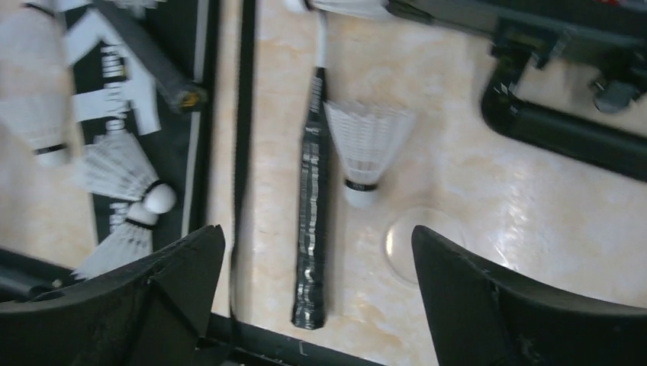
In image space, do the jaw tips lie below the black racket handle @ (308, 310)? No.
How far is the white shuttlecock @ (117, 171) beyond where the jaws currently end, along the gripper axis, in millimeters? 114mm ahead.
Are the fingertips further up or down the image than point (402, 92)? In the image, the fingertips appear further down.
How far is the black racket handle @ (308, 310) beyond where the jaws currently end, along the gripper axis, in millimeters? 15mm ahead.
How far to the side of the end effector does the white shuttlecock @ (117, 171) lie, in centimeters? Roughly 17.6cm left.
